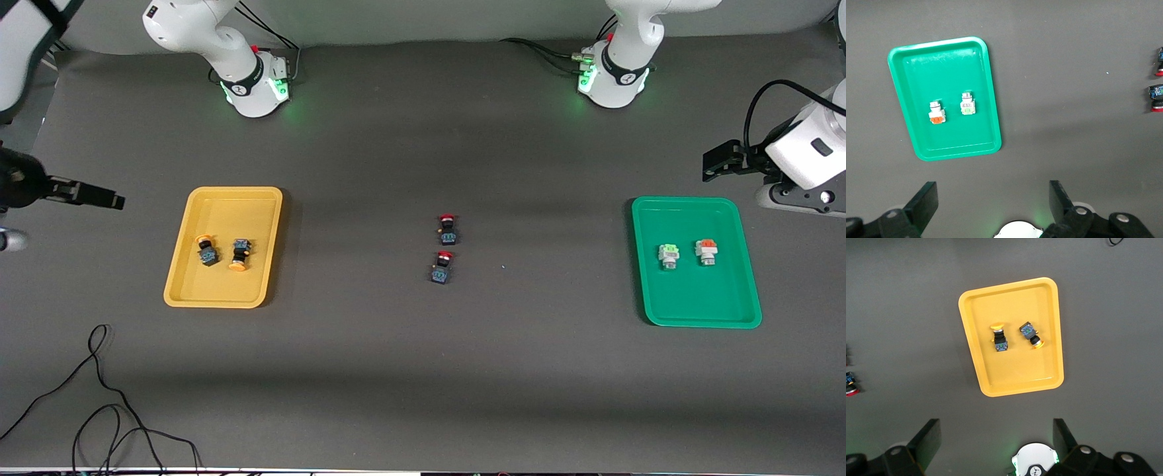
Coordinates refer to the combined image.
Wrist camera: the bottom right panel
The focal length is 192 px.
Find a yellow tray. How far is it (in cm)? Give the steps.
Pixel: (1019, 377)
Edge pixels: (1005, 283), (1022, 392)
Size in the image = √((1022 − 1005)² + (392 − 283)²) = 110 px
Real size ≈ 33.5 cm
Distance from the camera = focal length × real size ÷ size in the image = 192 × 33.5 ÷ 110 = 58.5 cm
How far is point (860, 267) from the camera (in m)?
0.52
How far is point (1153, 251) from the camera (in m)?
0.48
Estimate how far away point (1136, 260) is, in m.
0.49
